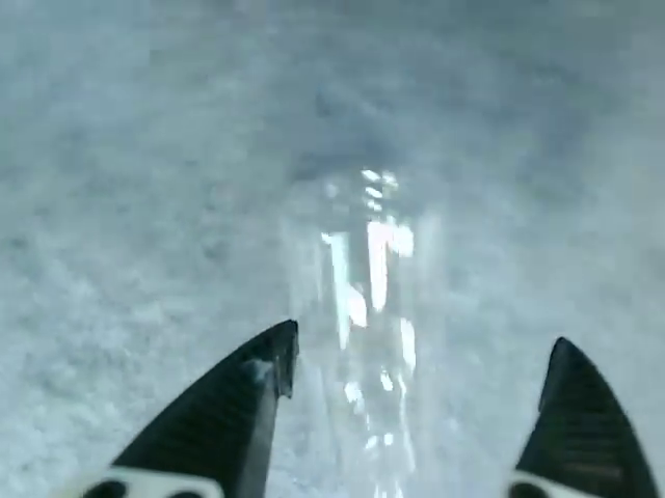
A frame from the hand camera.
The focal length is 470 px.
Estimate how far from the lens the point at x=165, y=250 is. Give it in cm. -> 14 cm
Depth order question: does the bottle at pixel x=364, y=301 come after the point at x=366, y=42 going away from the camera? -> Yep
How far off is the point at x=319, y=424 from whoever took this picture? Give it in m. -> 0.18 m
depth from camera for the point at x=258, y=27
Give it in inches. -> 5 in
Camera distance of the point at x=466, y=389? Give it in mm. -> 180 mm
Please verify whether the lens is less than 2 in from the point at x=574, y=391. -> Nope
